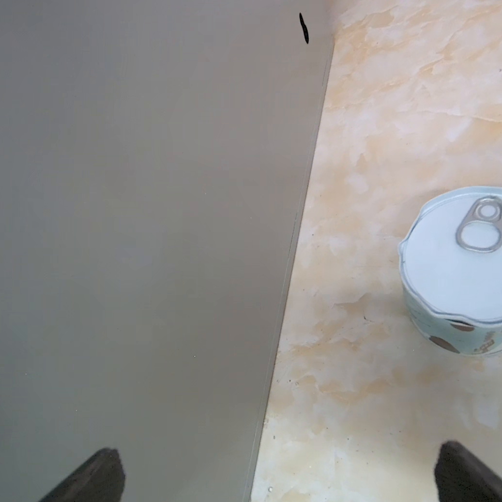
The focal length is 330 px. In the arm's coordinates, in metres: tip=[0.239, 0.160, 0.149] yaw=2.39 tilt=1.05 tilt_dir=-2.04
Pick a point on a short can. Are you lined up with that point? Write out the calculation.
Short can: pixel (482, 251)
Spot straight below the gripper: (370, 465)
Offset right in the image ≈ 0.083 m
Offset up in the image ≈ 0.088 m
Image right, in the arm's axes = (cos(yaw), sin(yaw)) = (cos(2.39), sin(2.39)) = (-0.731, 0.683)
Image up, in the arm's axes = (-sin(yaw), cos(yaw)) = (-0.683, -0.731)
Move = offset right × image right + offset up × image up = 0.083 × (-0.731, 0.683) + 0.088 × (-0.683, -0.731) = (-0.121, -0.008) m
Goal = tip + move = (0.239, 0.160) + (-0.121, -0.008) = (0.118, 0.152) m
Distance to move = √((-0.121)² + (-0.008)²) = 0.121 m
Lined up (within 0.02 m)? 0.121 ≥ 0.02, so no
